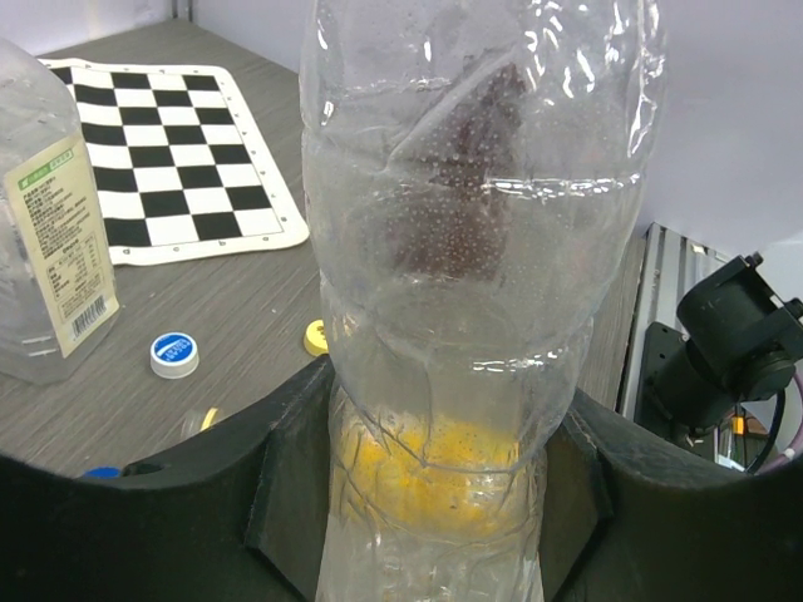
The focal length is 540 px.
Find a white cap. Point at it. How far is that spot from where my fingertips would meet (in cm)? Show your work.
Where the fingertips would meet: pixel (427, 369), depth ≈ 14.9 cm
White cap: pixel (175, 350), depth ≈ 37.1 cm
Ahead = object depth - fingertip depth = 37.1 - 14.9 = 22.2 cm
Right of the fingertips ≈ -17.8 cm
Down from the fingertips ≈ 1.5 cm
Straight-line distance = sqrt(ahead^2 + right^2 + down^2) = sqrt(22.2^2 + (-17.8)^2 + 1.5^2) = 28.5 cm
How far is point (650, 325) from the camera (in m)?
0.549
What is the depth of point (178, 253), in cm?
44.9
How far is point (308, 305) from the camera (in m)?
0.453
